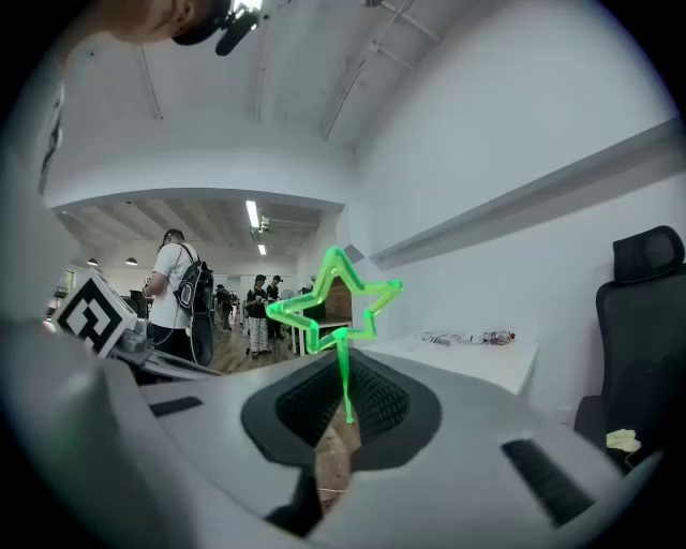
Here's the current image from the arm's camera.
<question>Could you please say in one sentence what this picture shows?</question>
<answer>A gripper holds a green star-shaped object on a thin stem in a white-walled room with several people in the background.</answer>
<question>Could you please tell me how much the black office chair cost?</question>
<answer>Sorry, the photo can't tell me that.</answer>
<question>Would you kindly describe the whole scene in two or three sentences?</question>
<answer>This is a wide-angle view of a bright indoor space with white walls and a high white ceiling, with a green star outline held up in front of the camera. On the left, a person wearing a black backpack stands near a black-and-white marker, and more people are farther back. On the right are a white table with a few items on it and a black office chair.</answer>
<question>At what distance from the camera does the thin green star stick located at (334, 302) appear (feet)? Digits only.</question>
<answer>10.1</answer>
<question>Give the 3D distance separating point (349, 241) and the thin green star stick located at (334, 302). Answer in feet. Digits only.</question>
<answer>5.6</answer>
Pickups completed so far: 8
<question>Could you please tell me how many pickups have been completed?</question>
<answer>8 pickups.</answer>
